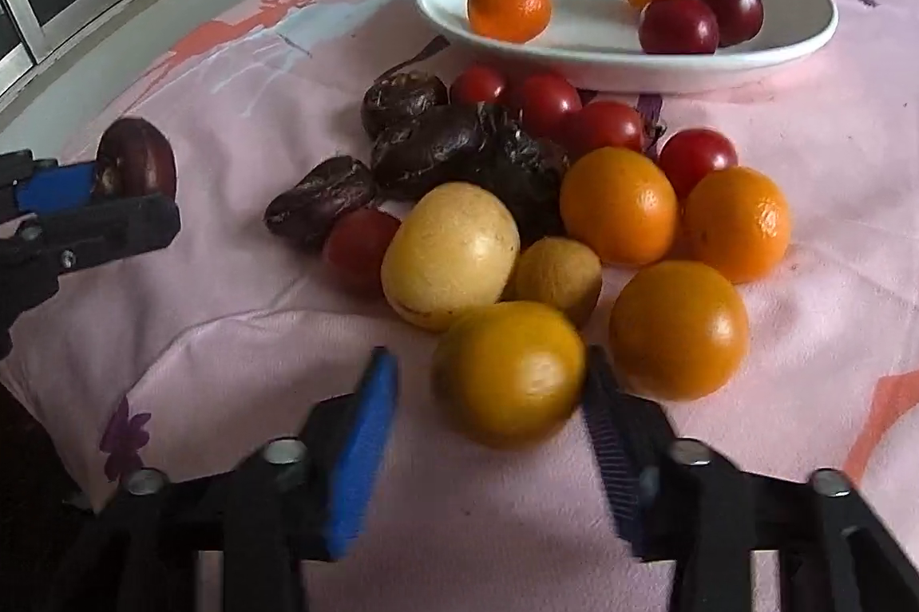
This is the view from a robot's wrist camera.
What depth would a depth sensor at the camera report for the blurred yellow-orange fruit? No need to be exact.
Answer: 10 centimeters
Jaw opening for the blurred yellow-orange fruit? No need to be exact.
Answer: 3 centimeters
